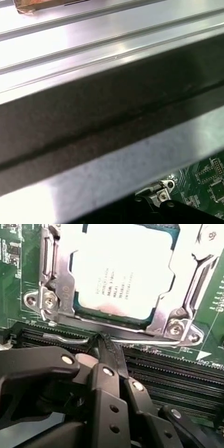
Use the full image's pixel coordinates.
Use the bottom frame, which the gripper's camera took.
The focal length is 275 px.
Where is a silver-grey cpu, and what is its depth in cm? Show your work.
Location: (123, 272)
Edges: (73, 257), (171, 280)
Apparent size = √((171 − 73)² + (280 − 257)²) = 101 px
Real size ≈ 4.9 cm
Depth = focal length × real size / apparent size = 275 × 4.9 / 101 = 13.3 cm
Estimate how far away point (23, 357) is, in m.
0.101
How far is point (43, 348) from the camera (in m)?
0.113
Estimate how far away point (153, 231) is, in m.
0.120
